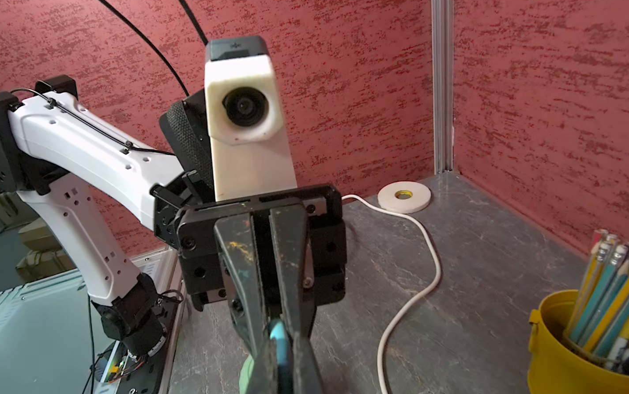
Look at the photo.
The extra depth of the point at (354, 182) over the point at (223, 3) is 263mm.
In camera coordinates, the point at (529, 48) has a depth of 539mm.
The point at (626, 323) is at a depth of 319mm.
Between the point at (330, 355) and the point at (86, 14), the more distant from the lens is the point at (86, 14).
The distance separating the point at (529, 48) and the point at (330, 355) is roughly 581mm.
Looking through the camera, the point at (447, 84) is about 763mm away.
